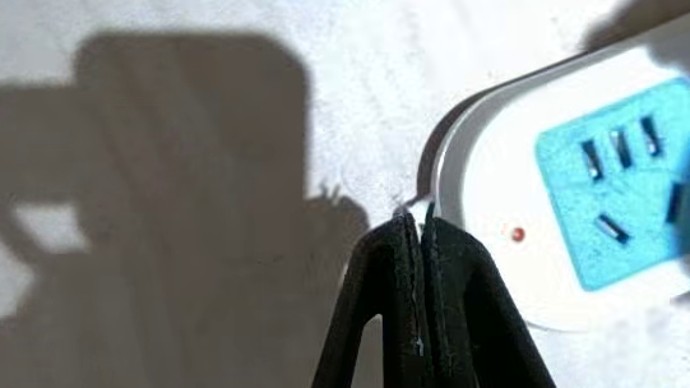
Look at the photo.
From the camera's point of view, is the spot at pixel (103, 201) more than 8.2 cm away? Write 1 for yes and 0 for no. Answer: 1
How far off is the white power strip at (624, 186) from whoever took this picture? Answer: Roughly 19.0 cm
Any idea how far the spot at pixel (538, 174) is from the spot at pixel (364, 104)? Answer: Roughly 4.7 cm
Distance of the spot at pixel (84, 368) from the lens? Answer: Roughly 20.4 cm
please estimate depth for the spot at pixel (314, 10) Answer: Roughly 20.7 cm
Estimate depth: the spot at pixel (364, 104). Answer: Roughly 20.9 cm
